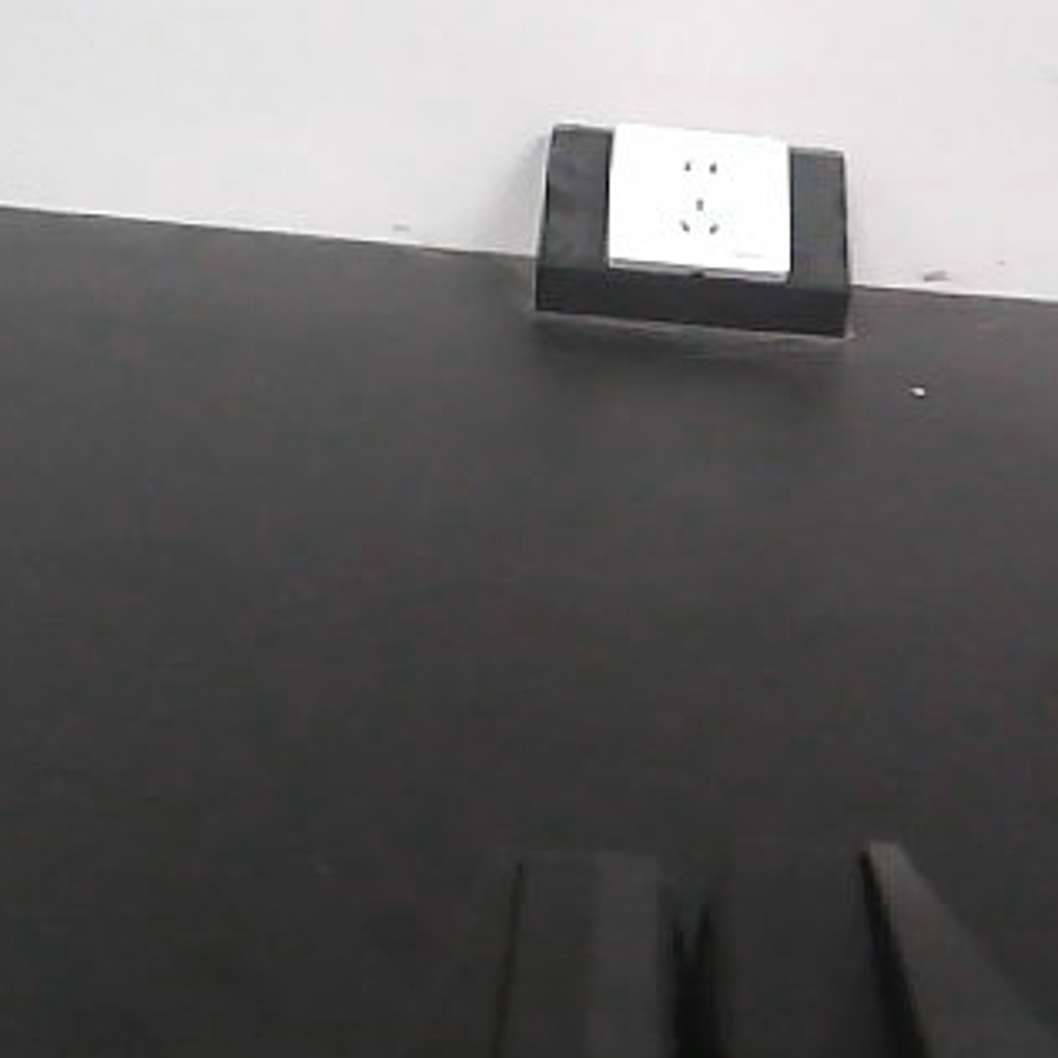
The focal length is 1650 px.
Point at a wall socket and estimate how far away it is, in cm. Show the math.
Position in the image: (701, 205)
Opposite edges: (611, 195), (788, 209)
Span in pixels = sqrt((788 - 611)**2 + (209 - 195)**2) = 178 px
Actual span ~ 8.4 cm
Depth = focal length * actual span / span in pixels = 1650 * 8.4 / 178 = 77.9 cm
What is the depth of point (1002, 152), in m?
0.823
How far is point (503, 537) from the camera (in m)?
0.551
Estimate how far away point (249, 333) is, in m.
0.696
